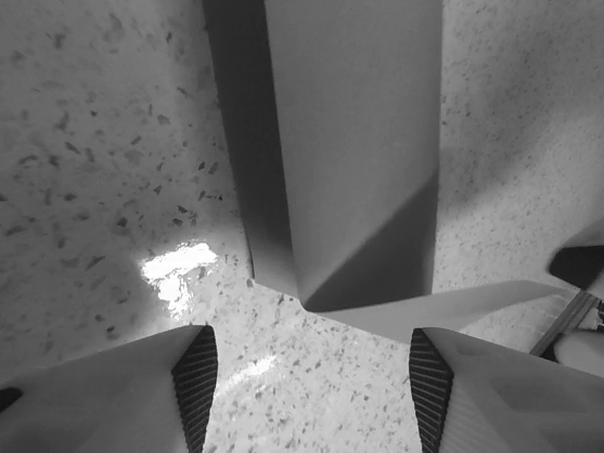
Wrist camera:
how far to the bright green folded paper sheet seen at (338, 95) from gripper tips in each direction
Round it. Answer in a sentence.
That's 1 cm to the right, 5 cm up and 4 cm forward.
